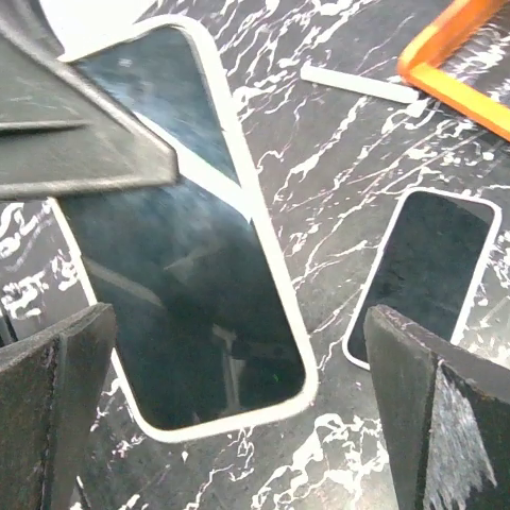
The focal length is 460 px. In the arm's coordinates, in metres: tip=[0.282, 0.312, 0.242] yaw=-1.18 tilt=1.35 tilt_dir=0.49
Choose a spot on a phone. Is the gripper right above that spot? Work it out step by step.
Phone: at (438, 241)
Where the gripper would land: (264, 332)
Gap right in the picture ≈ 0.066 m
Gap up in the picture ≈ 0.115 m
Picture right, in the arm's axes = (cos(yaw), sin(yaw)) = (cos(-1.18), sin(-1.18)) = (0.381, -0.925)
Picture up, in the arm's axes = (-sin(yaw), cos(yaw)) = (0.925, 0.381)
Move = gap right × picture right + gap up × picture up = 0.066 × (0.381, -0.925) + 0.115 × (0.925, 0.381) = (0.132, -0.017) m
Goal = tip + move = (0.282, 0.312) + (0.132, -0.017) = (0.414, 0.295) m
Distance to move = √(0.132² + (-0.017)²) = 0.133 m
Lined up (within 0.02 m)? 0.133 ≥ 0.02, so no
